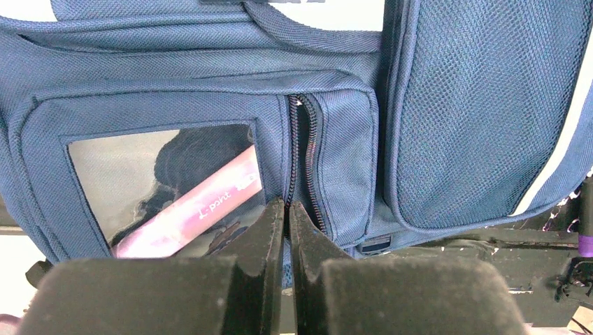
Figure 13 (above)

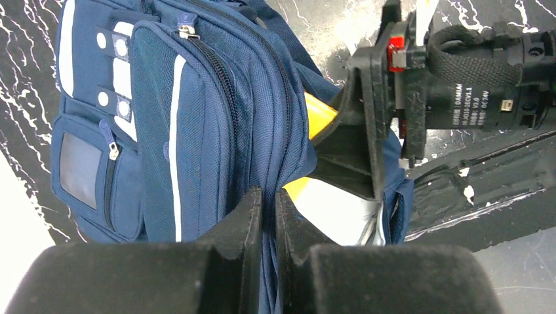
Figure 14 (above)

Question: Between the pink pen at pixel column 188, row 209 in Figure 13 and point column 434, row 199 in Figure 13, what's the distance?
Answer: roughly 143 mm

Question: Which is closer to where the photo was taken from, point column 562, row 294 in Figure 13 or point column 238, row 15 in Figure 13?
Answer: point column 238, row 15 in Figure 13

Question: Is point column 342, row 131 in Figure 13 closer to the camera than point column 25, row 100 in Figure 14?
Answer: yes

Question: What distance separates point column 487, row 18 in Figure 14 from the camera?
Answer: roughly 340 mm

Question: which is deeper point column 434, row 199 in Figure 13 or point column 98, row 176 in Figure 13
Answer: point column 434, row 199 in Figure 13

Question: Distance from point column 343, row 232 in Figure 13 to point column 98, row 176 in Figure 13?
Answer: roughly 138 mm

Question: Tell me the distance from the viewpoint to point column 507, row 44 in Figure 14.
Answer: roughly 155 mm

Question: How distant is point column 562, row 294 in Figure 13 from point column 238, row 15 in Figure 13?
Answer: roughly 539 mm

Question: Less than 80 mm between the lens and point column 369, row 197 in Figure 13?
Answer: no

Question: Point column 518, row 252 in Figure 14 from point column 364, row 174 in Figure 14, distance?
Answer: roughly 356 mm

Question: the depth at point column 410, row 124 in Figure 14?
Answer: roughly 179 mm

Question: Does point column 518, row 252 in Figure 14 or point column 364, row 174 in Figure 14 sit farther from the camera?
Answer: point column 518, row 252 in Figure 14

